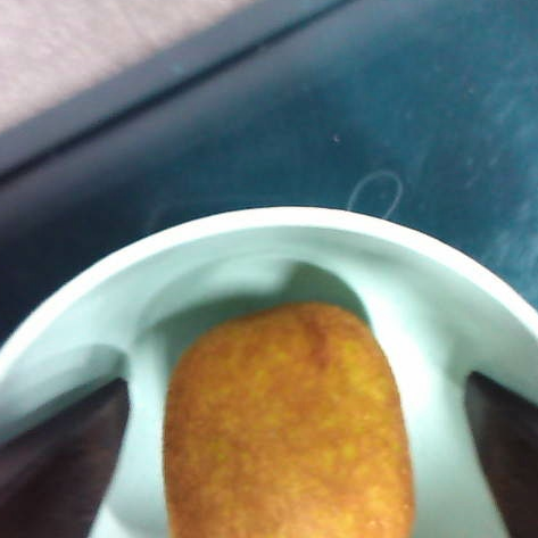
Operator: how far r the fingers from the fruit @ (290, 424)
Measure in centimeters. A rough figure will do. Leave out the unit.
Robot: 2
